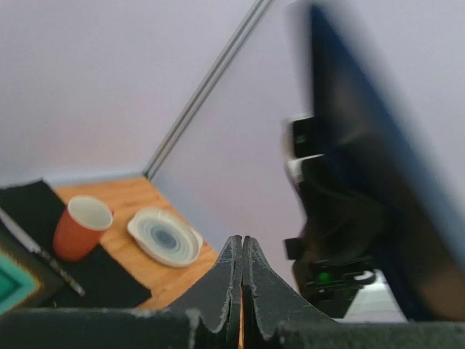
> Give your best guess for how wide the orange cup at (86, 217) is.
I'd say 7.6 centimetres.
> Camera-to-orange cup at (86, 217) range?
That's 66.0 centimetres.
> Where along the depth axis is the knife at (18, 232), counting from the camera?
It's roughly 64.1 centimetres from the lens.
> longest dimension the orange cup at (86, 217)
around 12.6 centimetres
